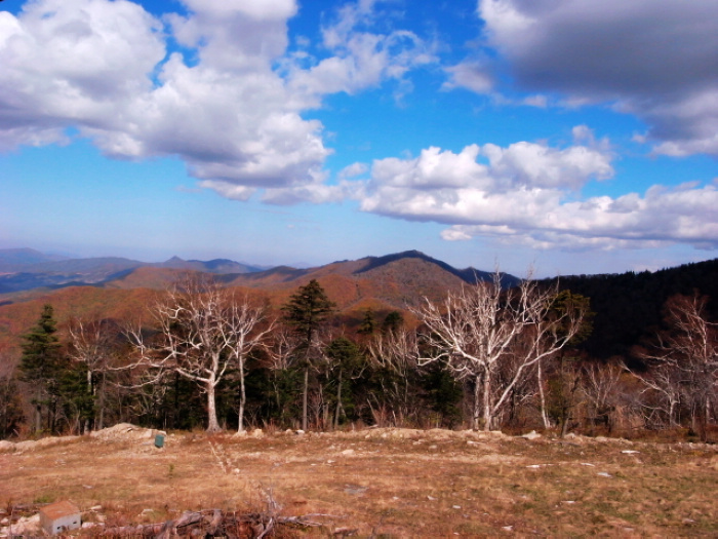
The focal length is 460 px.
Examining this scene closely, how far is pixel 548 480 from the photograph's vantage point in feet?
33.3

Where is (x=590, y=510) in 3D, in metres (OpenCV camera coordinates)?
(4.11, 4.29, 8.17)

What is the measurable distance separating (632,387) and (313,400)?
31.7 meters

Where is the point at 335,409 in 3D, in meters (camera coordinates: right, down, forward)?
(-1.87, 11.30, 37.22)

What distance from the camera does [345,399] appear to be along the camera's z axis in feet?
119

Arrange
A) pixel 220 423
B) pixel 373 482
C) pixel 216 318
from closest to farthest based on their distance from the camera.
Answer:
pixel 373 482 → pixel 216 318 → pixel 220 423

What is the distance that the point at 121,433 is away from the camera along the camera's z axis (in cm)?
1956

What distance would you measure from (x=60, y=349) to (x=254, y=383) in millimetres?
16039

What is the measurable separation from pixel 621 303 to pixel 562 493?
259 feet

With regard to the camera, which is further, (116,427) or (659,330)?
(659,330)

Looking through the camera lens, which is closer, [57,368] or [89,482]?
[89,482]

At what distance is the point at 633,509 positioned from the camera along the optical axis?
813 cm

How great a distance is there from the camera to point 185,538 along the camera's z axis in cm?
642

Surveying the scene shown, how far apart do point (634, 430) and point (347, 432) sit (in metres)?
10.3

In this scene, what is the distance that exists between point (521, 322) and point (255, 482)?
12190 mm

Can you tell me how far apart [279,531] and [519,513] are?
4.24 m

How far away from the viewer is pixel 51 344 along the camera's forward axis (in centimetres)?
3344

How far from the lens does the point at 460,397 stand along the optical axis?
111 ft

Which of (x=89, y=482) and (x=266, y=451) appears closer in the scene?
(x=89, y=482)

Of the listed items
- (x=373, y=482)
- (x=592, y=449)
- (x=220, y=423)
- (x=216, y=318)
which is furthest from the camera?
(x=220, y=423)

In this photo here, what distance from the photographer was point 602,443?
13.8m

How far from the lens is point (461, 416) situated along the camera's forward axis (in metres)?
35.0

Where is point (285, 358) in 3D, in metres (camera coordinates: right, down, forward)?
(-5.72, 6.96, 35.84)
